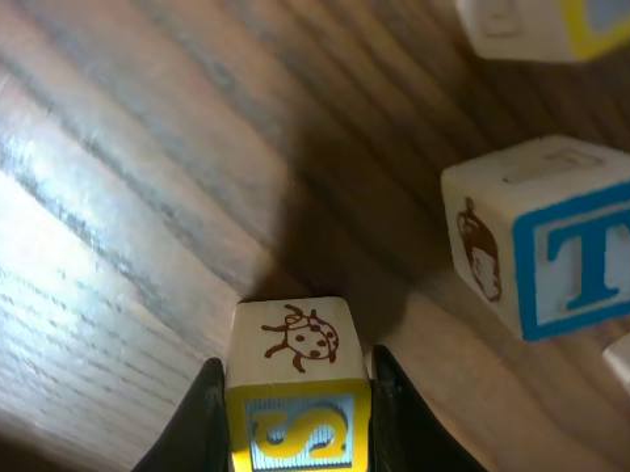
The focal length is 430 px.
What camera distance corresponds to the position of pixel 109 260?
100mm

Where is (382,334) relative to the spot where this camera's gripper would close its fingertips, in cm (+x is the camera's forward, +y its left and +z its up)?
(2.8, -2.6, 0.6)

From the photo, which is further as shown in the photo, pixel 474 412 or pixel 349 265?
pixel 474 412

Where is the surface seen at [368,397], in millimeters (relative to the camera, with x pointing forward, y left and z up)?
(85, -10, -32)

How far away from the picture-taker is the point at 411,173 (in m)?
0.104

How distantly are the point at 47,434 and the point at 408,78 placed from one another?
0.138m

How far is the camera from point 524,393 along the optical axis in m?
0.141

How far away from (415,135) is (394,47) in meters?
0.020

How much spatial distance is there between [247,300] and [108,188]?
0.044 metres

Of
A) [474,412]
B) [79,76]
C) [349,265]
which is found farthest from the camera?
[474,412]

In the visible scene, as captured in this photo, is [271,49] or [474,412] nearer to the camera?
[271,49]

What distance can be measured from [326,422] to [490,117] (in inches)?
3.02

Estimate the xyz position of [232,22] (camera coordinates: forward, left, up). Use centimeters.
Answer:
(8.4, 1.7, 4.3)

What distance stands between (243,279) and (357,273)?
0.098 ft

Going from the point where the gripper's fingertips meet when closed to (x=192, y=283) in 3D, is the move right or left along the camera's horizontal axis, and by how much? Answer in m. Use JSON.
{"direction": "left", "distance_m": 0.024}

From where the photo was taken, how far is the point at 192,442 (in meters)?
0.063

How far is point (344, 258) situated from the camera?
0.362ft

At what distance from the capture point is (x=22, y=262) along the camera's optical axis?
0.097 m

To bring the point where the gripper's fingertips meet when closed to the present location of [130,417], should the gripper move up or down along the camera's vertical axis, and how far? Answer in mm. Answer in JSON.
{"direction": "down", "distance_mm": 19}

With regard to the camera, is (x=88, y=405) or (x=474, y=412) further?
(x=474, y=412)

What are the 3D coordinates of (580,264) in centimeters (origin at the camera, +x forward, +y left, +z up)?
(8.4, -5.0, -0.5)

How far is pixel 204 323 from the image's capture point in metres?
0.112

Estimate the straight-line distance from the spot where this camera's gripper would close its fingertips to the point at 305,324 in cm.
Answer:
1.6

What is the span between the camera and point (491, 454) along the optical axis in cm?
15.1

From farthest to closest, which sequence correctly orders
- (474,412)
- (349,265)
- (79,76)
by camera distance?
(474,412), (349,265), (79,76)

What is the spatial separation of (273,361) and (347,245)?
0.035 metres

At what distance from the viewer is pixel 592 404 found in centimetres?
14.8
